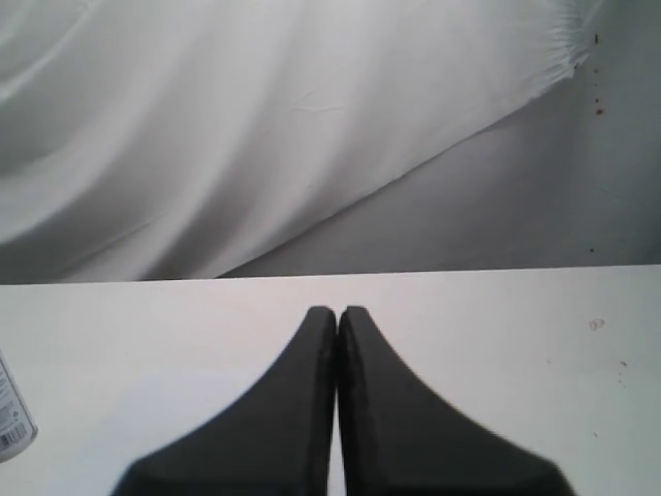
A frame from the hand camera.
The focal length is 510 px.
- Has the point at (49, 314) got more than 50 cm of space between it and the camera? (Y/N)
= Y
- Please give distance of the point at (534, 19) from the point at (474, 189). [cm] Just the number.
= 28.2
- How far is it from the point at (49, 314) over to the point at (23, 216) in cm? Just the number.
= 51.6
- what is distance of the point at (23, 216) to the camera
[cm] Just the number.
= 122.6
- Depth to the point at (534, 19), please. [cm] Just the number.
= 73.9
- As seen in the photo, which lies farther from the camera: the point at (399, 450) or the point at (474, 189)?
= point at (474, 189)
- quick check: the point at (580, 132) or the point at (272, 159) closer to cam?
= point at (580, 132)
